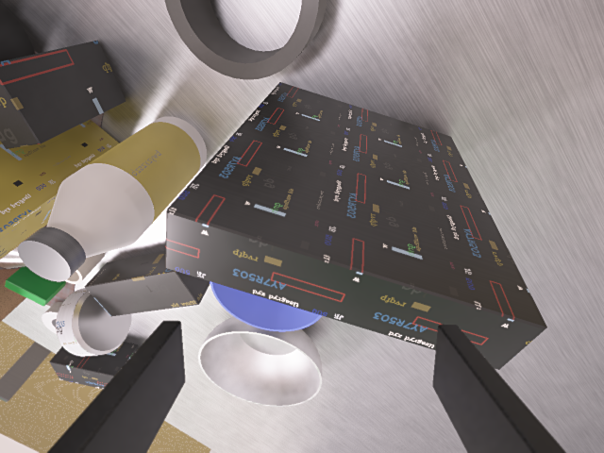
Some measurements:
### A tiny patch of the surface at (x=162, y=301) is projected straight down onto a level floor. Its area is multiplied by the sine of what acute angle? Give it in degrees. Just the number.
90

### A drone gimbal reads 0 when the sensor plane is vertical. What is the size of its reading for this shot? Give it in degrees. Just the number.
53

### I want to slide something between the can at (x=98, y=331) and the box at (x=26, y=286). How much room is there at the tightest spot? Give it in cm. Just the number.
3.5

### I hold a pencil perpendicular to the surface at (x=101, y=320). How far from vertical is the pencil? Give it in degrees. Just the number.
90

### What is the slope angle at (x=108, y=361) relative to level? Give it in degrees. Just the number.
90

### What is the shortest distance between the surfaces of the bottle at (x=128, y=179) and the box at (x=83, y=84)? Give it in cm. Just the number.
2.6

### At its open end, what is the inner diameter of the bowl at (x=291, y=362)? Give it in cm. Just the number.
14.9

